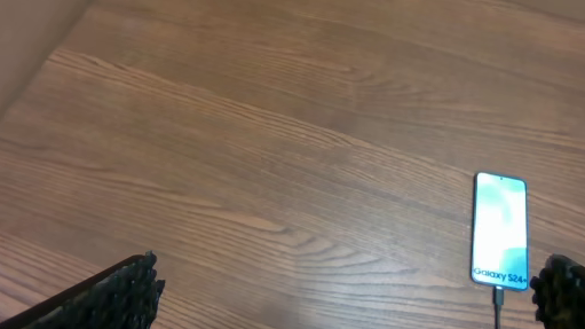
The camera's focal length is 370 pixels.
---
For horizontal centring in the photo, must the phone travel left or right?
Left
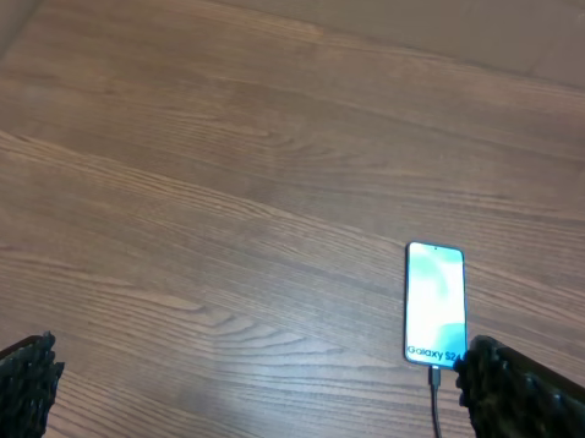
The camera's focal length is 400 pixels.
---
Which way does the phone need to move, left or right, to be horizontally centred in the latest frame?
Left
